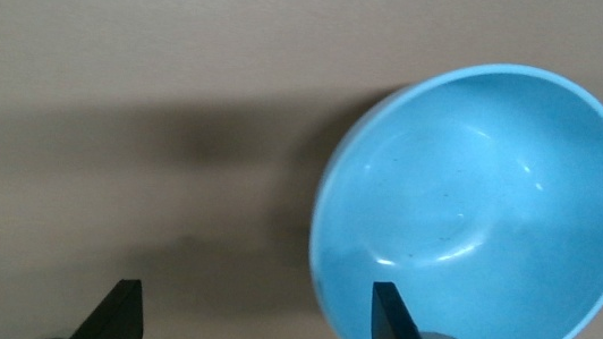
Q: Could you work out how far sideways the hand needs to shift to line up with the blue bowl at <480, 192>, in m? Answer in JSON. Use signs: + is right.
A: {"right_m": 0.106}
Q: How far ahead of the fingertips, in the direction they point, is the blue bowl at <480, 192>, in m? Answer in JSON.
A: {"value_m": 0.055}
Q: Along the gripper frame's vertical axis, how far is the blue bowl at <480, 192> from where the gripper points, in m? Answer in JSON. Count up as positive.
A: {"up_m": 0.027}
